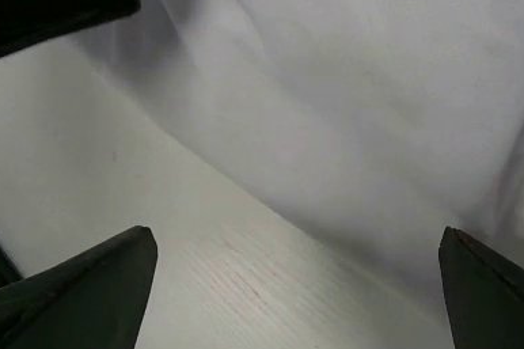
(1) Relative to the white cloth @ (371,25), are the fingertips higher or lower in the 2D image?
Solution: Lower.
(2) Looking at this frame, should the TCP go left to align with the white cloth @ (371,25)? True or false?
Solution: False.
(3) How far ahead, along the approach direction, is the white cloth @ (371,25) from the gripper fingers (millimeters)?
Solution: 58
